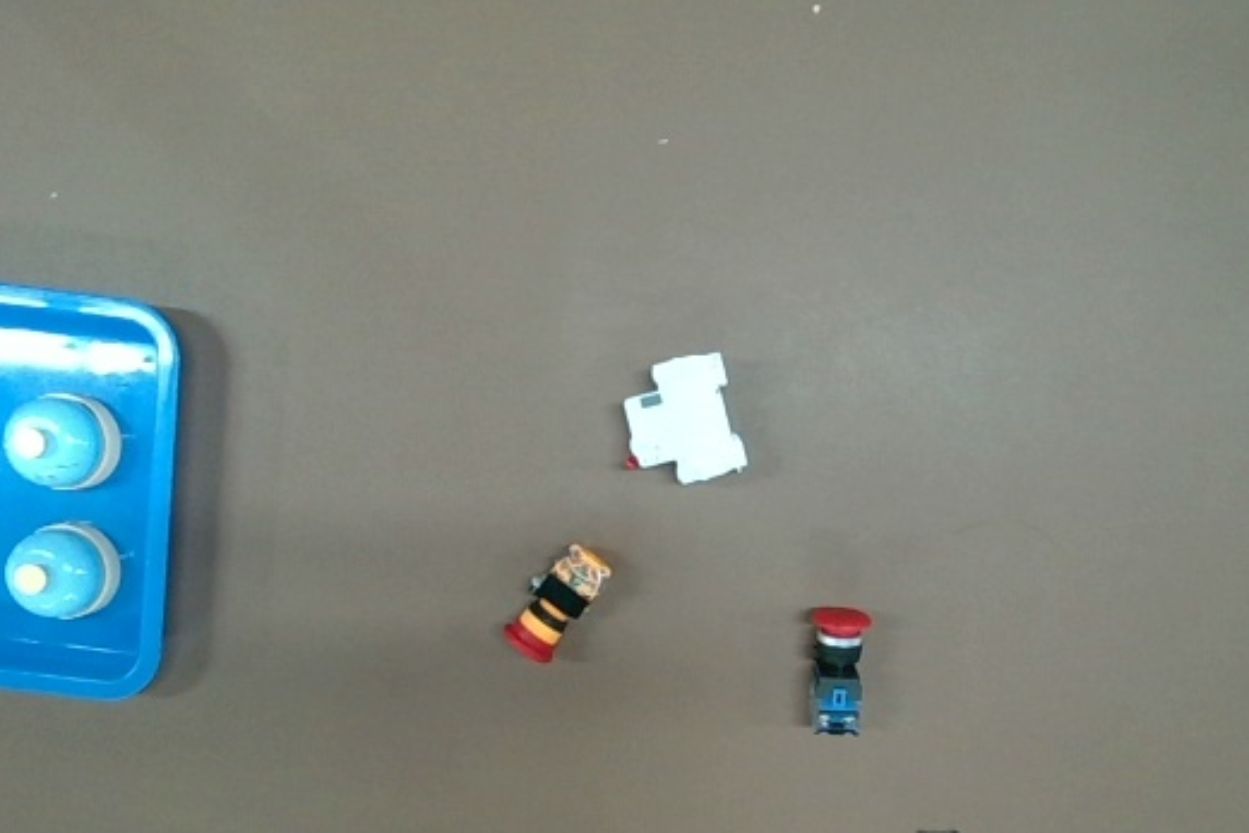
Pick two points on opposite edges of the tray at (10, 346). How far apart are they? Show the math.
True span ≈ 25.9 cm
Edge pixels: (34, 689), (56, 293)
Span in the image = √((56 − 34)² + (689 − 293)²) = 397 px
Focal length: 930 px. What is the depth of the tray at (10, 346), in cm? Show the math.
Distance from the camera = focal length × true span ÷ span in the image = 930 × 25.9 ÷ 397 = 60.7 cm
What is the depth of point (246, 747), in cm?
64.4
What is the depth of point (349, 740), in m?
0.64
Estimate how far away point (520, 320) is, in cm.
61.2
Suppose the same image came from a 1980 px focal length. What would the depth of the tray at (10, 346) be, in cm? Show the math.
Distance from the camera = focal length × true span ÷ span in the image = 1980 × 25.9 ÷ 397 = 129.2 cm
